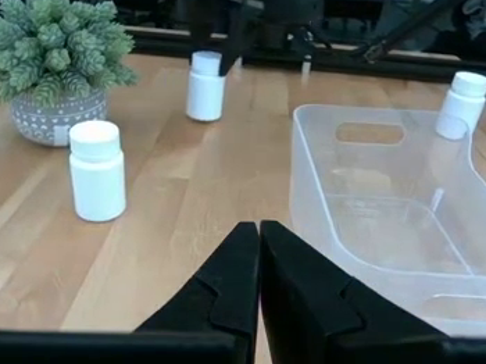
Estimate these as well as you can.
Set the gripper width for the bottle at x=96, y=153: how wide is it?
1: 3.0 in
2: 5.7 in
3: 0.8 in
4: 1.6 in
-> 4
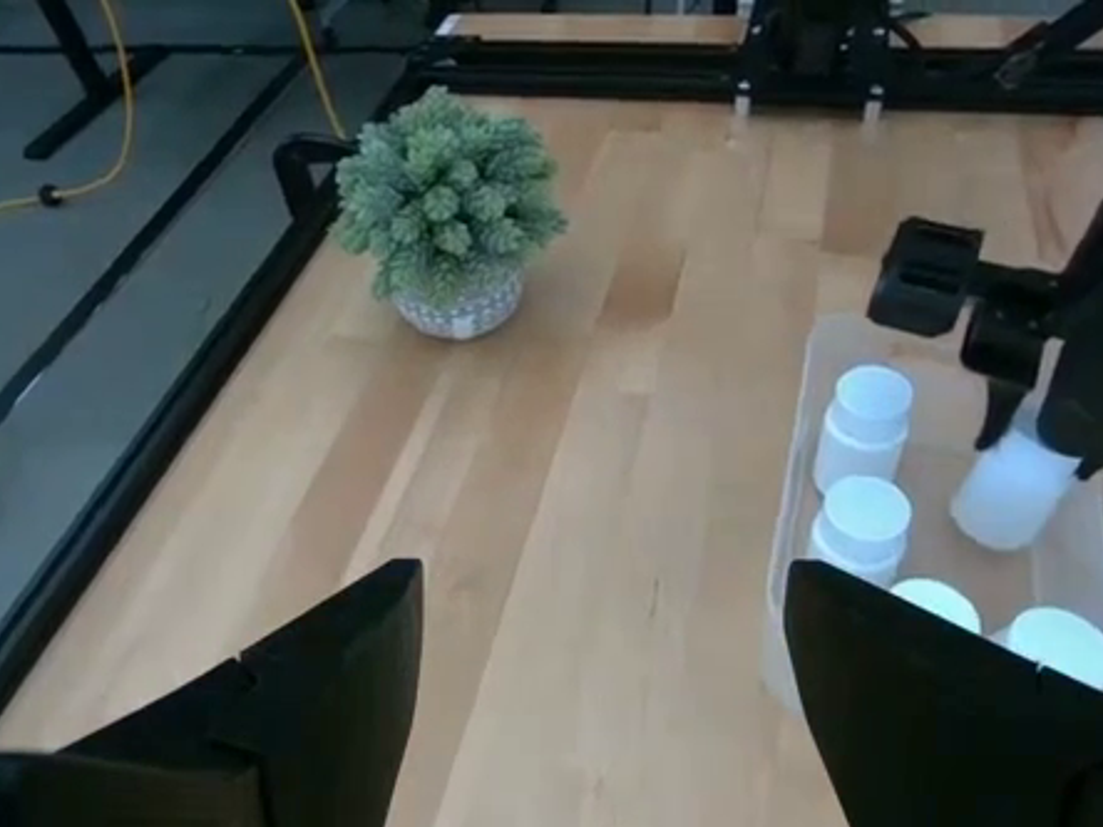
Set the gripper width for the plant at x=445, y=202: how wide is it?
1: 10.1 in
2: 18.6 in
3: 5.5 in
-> 3
